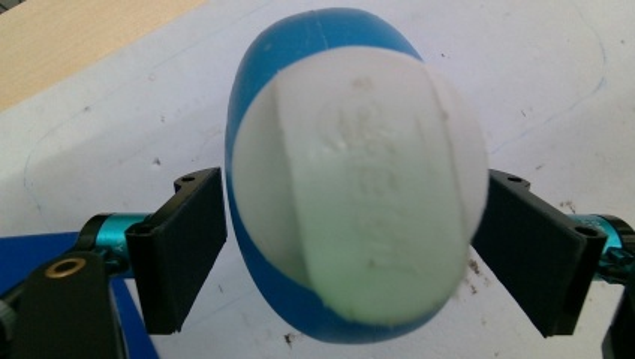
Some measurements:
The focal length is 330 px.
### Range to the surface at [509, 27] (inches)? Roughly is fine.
9

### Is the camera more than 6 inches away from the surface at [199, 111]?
yep

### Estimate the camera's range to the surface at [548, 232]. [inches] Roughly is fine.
3

